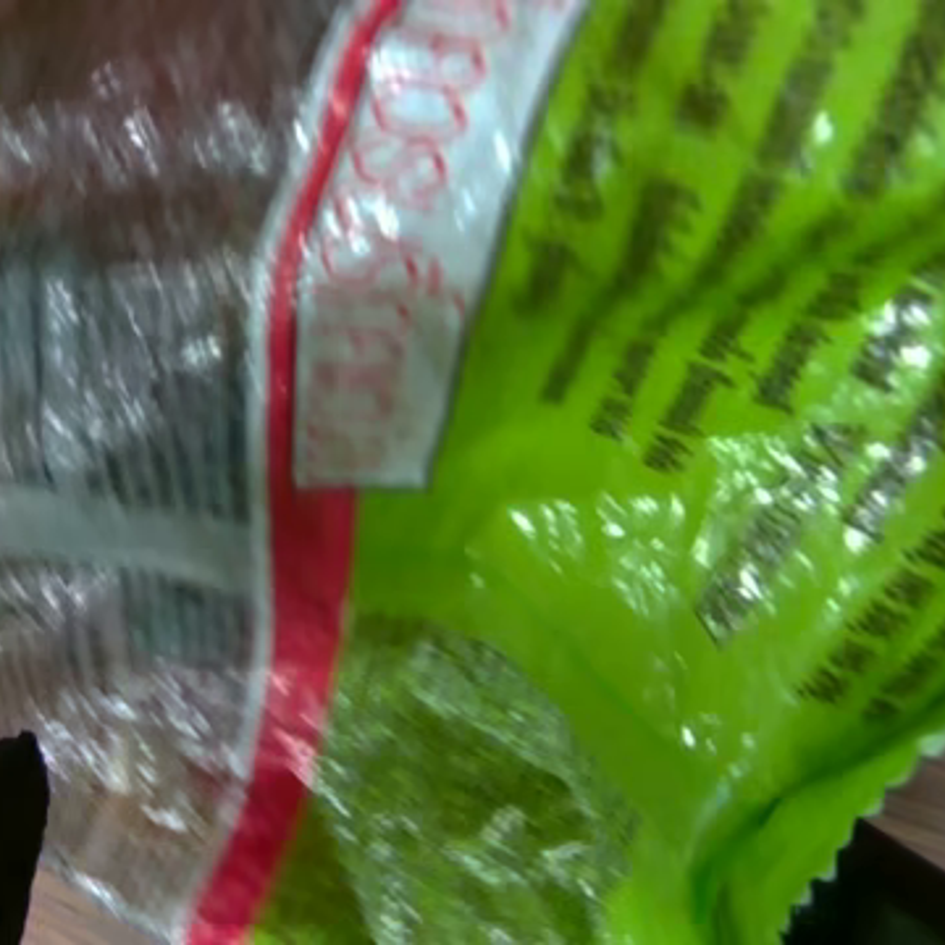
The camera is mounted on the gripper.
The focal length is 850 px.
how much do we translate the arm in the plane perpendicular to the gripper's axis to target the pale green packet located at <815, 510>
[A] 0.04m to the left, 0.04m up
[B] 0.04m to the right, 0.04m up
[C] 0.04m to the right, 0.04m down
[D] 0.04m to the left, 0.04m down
B

